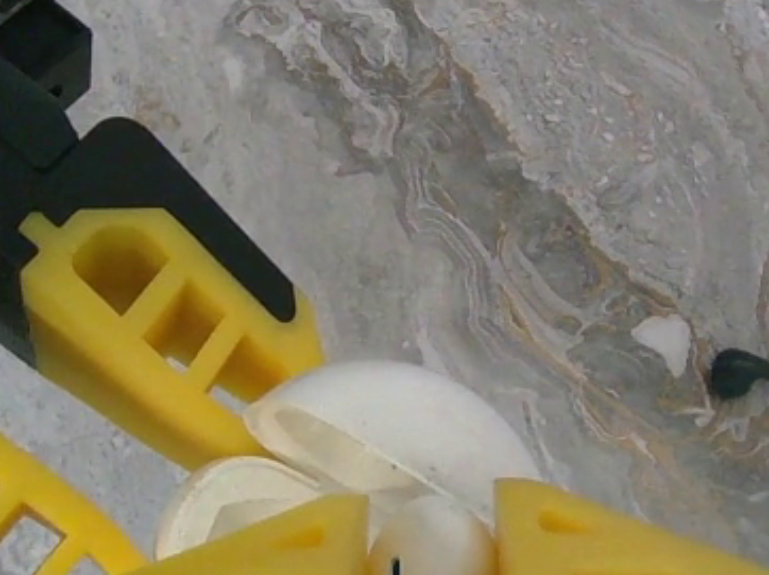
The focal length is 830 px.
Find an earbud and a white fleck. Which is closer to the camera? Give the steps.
Earbud: at (430, 565), depth ≈ 8.1 cm
White fleck: at (665, 336), depth ≈ 28.5 cm
Compare the depths: 8.1 < 28.5
Closer to the camera: earbud
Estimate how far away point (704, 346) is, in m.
0.283
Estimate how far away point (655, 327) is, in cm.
28.7
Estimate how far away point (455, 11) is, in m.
0.352
